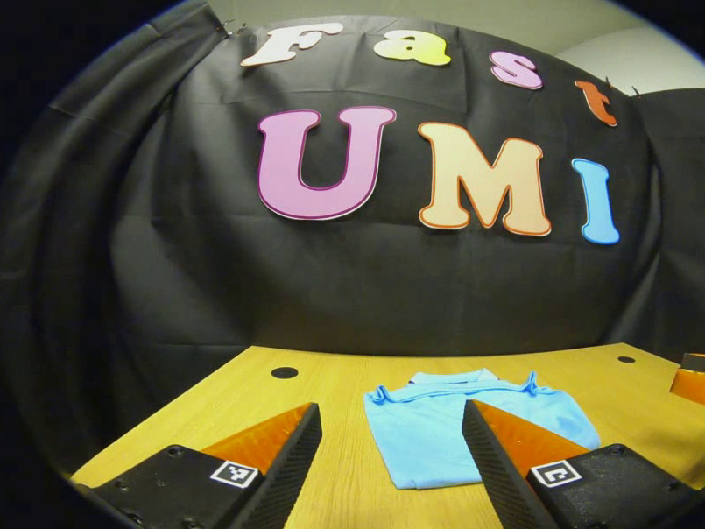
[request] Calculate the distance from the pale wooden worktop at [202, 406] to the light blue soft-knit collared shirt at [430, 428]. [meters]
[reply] The light blue soft-knit collared shirt at [430, 428] lies at a distance from the pale wooden worktop at [202, 406] of about 0.348 m.
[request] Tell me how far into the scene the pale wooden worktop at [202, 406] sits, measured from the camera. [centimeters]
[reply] The pale wooden worktop at [202, 406] has a depth from the camera of 34.0 cm.
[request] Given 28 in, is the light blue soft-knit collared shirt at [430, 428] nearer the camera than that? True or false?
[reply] true
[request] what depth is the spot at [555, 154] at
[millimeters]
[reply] The distance between the lens and the spot at [555, 154] is 553 mm.
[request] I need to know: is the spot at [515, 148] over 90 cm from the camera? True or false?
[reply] false
